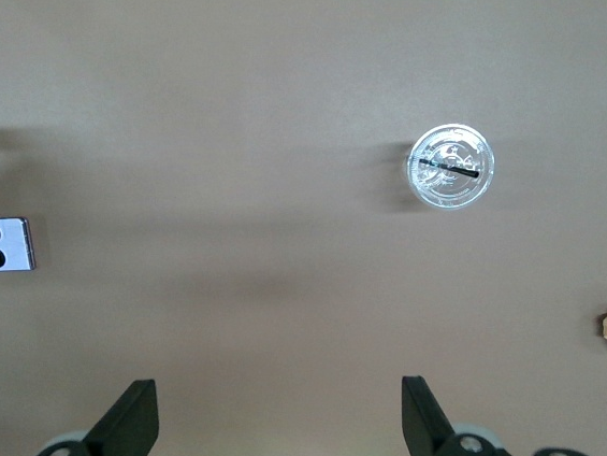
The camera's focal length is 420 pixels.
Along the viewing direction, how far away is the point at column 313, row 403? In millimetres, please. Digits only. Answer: 689
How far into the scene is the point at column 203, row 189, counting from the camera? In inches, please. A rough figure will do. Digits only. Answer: 25
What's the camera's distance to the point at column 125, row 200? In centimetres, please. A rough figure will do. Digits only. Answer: 65
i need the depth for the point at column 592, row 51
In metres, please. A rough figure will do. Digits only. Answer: 0.57
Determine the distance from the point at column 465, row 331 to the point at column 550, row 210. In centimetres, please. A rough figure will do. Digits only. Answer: 22
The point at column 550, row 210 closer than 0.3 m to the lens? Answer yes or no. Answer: No.
